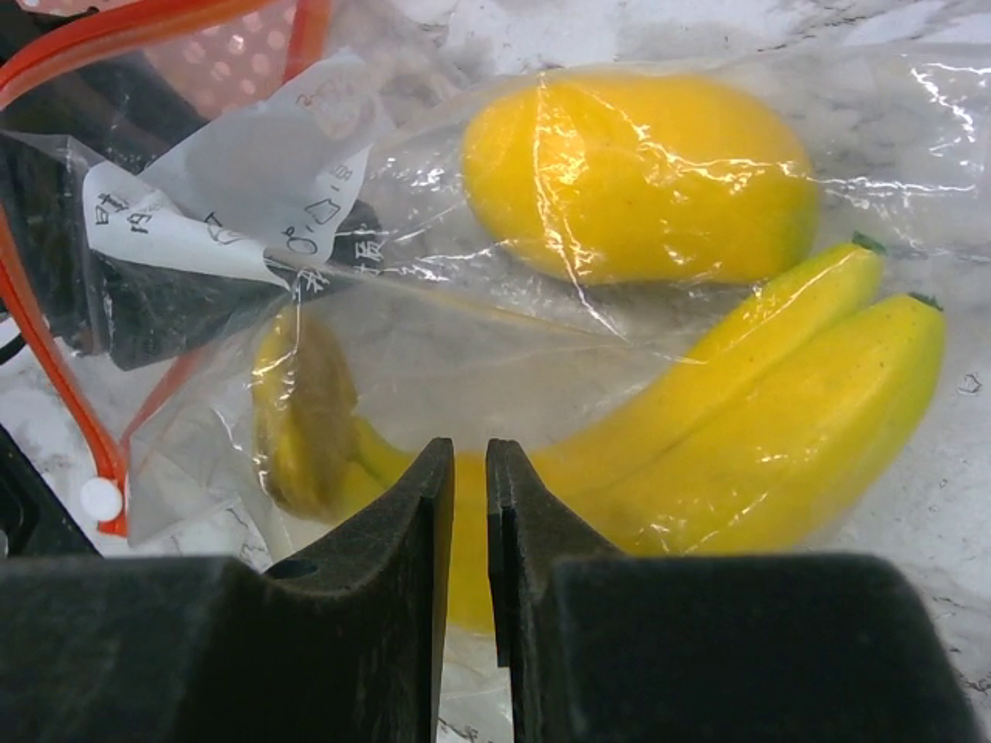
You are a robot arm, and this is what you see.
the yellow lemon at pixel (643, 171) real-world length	10.7 cm.
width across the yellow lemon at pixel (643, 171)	6.0 cm.
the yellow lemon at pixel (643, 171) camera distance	17.1 cm.
